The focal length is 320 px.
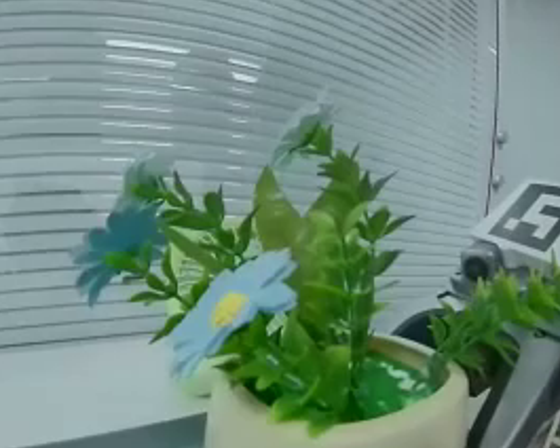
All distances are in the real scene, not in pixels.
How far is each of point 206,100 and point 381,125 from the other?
277mm

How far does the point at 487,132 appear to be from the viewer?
62.7 centimetres

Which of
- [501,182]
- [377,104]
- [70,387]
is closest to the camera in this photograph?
[70,387]

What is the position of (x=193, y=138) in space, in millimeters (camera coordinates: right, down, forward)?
(-115, -116, 441)

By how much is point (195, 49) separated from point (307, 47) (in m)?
0.162

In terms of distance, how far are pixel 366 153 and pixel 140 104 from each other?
33.5 cm

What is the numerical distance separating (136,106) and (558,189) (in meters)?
0.453

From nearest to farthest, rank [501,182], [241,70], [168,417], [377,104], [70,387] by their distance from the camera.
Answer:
[168,417] < [70,387] < [241,70] < [377,104] < [501,182]

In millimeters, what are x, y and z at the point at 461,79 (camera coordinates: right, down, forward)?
(352, -317, 596)

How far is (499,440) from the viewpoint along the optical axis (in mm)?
93

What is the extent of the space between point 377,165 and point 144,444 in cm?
50.0

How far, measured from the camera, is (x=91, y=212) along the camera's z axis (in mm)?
399

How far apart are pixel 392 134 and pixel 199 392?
1.613 ft

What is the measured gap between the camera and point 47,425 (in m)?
0.194

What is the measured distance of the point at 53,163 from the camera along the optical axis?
38.0 centimetres

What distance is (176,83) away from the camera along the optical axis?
0.431 meters

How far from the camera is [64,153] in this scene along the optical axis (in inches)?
15.15

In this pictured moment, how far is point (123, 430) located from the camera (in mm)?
197

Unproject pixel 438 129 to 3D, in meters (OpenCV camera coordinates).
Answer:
(0.291, -0.193, 0.577)

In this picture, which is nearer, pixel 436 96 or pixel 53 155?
pixel 53 155

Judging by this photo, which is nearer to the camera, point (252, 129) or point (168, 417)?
point (168, 417)

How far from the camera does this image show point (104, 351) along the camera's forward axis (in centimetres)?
34.9

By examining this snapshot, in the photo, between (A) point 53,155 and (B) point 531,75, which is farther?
(B) point 531,75
